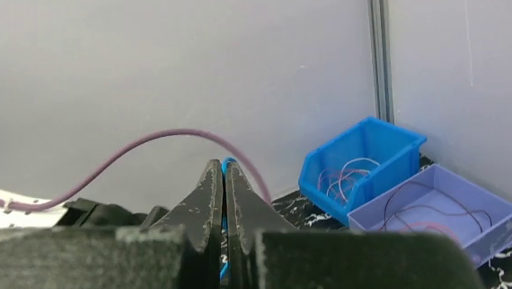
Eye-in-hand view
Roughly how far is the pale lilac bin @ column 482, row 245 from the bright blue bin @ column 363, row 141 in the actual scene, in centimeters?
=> 33.8
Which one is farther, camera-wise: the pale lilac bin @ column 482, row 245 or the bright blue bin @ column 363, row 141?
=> bright blue bin
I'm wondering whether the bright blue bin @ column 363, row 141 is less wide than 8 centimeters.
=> No
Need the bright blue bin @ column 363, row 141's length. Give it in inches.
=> 10.1
